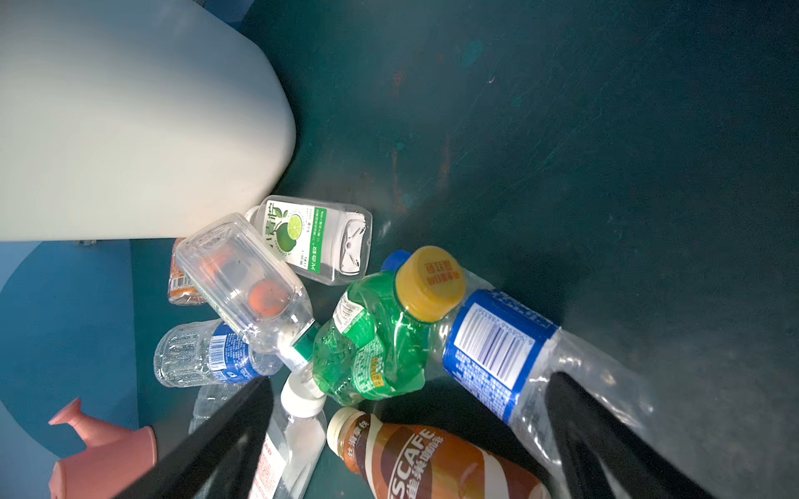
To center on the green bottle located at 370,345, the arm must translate left.
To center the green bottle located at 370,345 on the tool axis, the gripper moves 1.8 centimeters left and 5.1 centimeters down.
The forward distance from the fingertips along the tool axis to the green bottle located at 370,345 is 6.4 centimeters.
